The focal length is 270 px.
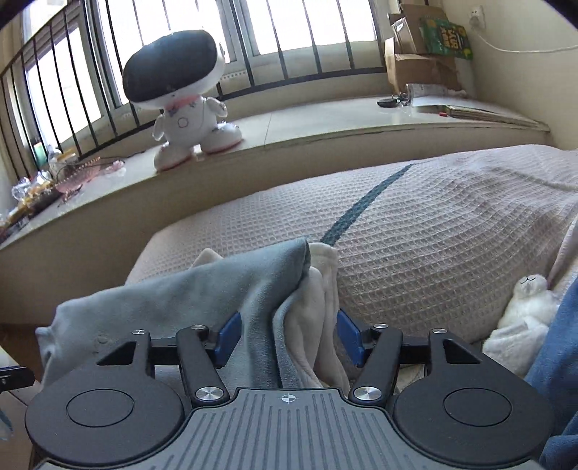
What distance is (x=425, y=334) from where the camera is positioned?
0.219 m

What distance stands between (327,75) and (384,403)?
39.92 inches

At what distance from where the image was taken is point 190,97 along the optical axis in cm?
43.7

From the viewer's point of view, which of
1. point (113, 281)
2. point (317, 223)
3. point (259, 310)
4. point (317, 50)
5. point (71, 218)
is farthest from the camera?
point (317, 50)

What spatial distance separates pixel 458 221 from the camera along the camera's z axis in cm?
25.0

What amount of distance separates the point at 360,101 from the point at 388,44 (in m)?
0.265

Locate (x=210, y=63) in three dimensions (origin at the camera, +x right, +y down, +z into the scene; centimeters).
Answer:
(-14.7, -34.0, 39.1)

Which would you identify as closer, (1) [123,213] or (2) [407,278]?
(2) [407,278]

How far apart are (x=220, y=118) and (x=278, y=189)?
25.07 inches

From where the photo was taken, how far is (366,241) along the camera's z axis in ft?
0.871

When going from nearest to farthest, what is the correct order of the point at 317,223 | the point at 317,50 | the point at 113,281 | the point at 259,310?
the point at 259,310, the point at 317,223, the point at 113,281, the point at 317,50

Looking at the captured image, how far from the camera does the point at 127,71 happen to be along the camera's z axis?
0.369 meters

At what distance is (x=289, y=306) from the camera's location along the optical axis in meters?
0.184

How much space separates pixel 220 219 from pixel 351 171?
21.3 cm

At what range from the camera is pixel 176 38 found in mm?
358

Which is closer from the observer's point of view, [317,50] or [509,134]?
[509,134]

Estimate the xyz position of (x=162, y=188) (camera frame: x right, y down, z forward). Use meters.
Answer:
(-0.264, -0.126, 0.500)

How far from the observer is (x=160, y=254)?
36.4 cm

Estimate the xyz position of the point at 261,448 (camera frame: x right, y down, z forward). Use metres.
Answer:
(-0.005, 0.036, 0.039)

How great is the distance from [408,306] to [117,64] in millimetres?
1364

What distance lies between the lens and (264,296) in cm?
18.6

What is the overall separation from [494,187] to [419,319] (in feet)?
0.669

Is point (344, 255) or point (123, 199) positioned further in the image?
point (123, 199)
